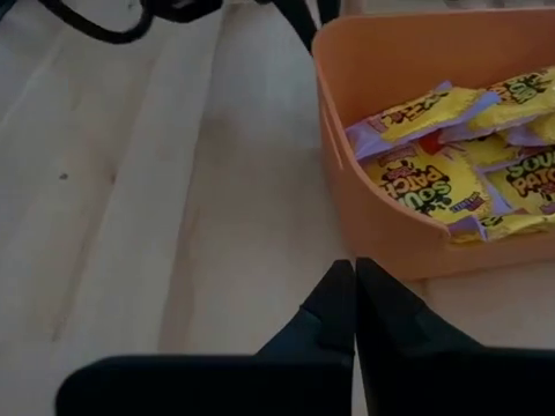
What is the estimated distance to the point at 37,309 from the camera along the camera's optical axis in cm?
19.6

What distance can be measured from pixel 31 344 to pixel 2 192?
10.6 centimetres

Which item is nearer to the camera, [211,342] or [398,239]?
[398,239]

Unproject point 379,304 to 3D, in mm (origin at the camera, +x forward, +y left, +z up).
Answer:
(74, -21, -19)

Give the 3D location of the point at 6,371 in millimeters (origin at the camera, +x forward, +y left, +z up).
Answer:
(179, 122, -74)

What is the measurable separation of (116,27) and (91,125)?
0.443 feet

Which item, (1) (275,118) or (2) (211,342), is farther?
(1) (275,118)

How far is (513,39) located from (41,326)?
0.31 meters

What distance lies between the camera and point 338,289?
8.2 cm

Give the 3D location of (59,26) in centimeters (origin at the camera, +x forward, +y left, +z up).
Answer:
(35.7, 19.8, 16.6)

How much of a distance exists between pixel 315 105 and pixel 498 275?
0.17m

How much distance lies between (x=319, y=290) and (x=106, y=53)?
0.33 m

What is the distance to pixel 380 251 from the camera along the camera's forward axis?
174mm

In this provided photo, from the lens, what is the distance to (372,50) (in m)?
0.22

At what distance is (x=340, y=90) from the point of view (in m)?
0.23

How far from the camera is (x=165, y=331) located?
18.7 cm

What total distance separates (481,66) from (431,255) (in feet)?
0.47

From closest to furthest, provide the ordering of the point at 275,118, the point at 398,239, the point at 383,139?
the point at 398,239
the point at 383,139
the point at 275,118

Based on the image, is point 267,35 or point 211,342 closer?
point 211,342

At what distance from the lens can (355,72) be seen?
22.9 cm

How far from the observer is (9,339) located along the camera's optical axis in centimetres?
18.8

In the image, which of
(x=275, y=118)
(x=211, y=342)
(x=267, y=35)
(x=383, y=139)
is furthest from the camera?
(x=267, y=35)

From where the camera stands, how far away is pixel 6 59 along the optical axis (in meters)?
0.33
